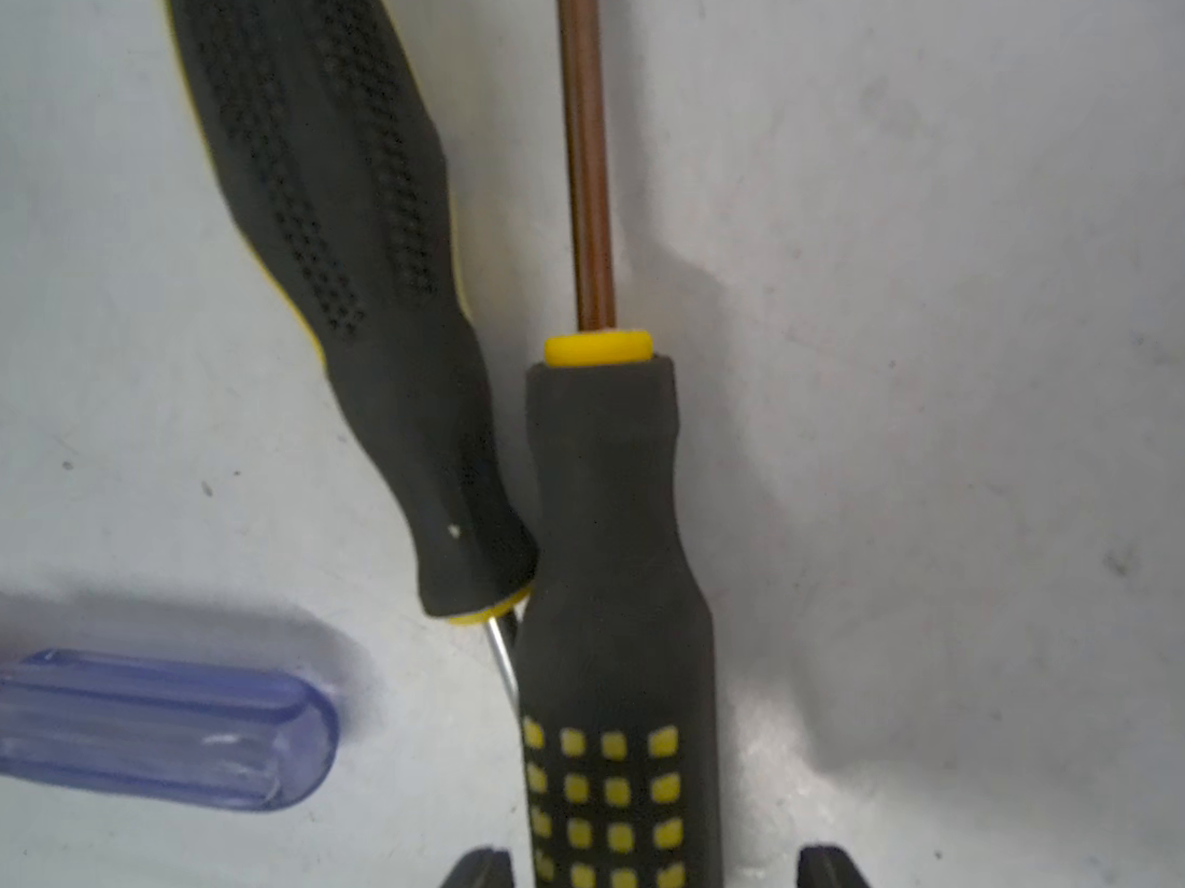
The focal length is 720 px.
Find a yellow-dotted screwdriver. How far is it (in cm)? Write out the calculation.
Pixel: (319, 132)
Endpoints: (289, 301), (452, 234)
Size in pixels = sqrt((452 - 289)^2 + (301 - 234)^2) = 176 px
True size: about 2.0 cm
Distance = focal length * true size / size in pixels = 720 * 2.0 / 176 = 8.2 cm
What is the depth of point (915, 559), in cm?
9.7
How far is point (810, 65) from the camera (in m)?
0.084
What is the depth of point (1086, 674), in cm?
9.6
